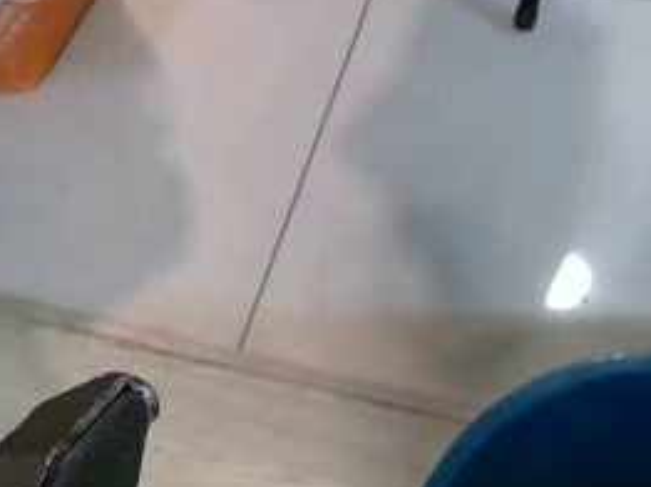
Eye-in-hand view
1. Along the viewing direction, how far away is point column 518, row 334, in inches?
approximately 34.0 inches
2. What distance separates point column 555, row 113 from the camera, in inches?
approximately 37.9 inches
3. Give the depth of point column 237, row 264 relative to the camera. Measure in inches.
approximately 36.3 inches
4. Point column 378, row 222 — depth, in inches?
approximately 36.5 inches
